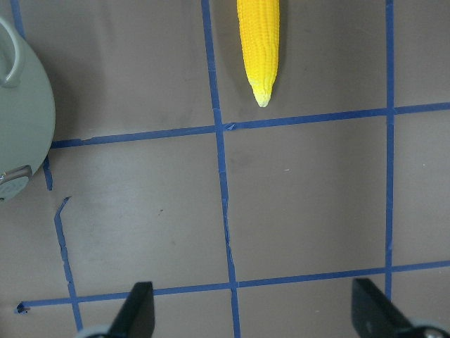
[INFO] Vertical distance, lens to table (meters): 0.45
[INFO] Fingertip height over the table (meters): 0.30
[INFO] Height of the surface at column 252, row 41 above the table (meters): 0.04
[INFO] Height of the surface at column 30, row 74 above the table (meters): 0.07
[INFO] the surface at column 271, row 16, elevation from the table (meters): 0.04
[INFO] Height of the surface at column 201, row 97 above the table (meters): 0.00
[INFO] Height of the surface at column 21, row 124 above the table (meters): 0.09
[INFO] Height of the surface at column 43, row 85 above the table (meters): 0.05
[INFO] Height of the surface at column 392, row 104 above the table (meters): 0.00
